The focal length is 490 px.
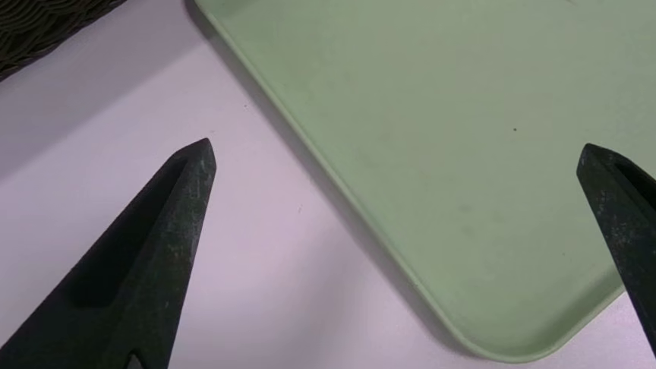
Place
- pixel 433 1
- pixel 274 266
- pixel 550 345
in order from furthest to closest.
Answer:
pixel 433 1
pixel 274 266
pixel 550 345

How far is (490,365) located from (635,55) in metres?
0.172

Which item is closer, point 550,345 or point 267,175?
point 550,345

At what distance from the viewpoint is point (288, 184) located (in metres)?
0.242

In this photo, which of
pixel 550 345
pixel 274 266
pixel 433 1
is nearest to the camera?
pixel 550 345

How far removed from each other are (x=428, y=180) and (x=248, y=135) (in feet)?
0.303

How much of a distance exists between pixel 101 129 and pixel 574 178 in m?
0.237

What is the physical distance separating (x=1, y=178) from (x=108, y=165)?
0.055 meters

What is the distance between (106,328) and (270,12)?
0.723ft

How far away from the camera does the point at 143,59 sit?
0.866 feet

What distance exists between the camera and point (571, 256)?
22.0cm

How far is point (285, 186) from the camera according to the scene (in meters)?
0.242

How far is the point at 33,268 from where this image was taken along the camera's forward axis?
243mm

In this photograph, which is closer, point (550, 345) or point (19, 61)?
point (550, 345)

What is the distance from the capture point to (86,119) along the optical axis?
0.848ft

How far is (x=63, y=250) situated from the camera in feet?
0.799

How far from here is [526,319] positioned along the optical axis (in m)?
0.216

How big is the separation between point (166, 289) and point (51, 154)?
0.656ft

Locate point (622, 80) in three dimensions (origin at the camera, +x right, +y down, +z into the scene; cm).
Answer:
(14.9, -5.3, 23.7)

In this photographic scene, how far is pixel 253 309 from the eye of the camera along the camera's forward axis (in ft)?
0.753

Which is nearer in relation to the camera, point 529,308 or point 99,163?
point 529,308

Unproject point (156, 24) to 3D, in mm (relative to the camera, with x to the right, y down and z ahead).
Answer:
(-92, -86, 268)

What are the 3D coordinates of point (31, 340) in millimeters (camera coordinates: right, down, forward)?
(-41, 22, 71)
